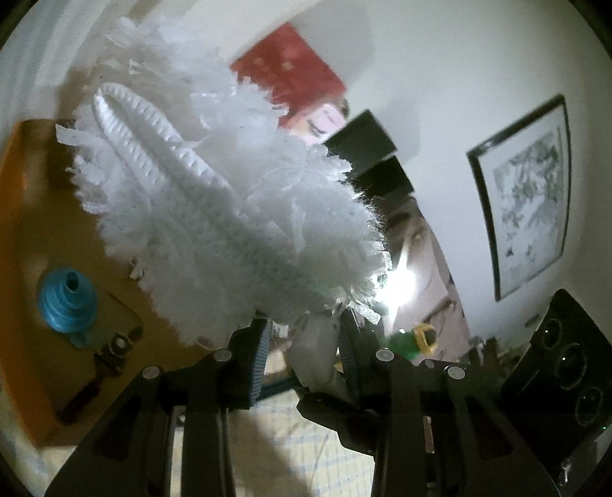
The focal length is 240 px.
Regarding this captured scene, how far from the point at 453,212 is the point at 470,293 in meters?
0.951

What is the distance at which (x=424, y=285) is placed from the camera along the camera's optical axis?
1126 millimetres

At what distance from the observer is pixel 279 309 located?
0.364ft

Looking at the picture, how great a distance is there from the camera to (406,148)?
37.84 inches

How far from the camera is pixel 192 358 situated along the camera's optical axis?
0.705 feet

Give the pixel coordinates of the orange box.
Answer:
(14, 231)

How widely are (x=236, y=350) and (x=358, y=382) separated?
45mm

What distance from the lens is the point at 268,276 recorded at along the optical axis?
10.4 cm

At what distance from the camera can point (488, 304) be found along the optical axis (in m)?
1.859

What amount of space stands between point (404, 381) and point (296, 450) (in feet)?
0.971

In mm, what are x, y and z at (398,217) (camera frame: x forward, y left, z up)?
(1135, -456, 154)

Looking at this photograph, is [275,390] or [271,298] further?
[275,390]

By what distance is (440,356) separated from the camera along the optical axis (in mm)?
1643

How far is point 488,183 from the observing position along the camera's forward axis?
3.456ft

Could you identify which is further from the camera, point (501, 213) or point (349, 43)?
point (501, 213)

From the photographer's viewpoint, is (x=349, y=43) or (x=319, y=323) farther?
(x=349, y=43)

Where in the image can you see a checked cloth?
(305, 458)

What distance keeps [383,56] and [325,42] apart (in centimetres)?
23.3

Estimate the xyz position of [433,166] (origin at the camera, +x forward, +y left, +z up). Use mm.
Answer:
(1015, -620, 397)

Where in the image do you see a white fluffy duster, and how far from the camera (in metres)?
(211, 199), 0.095 metres
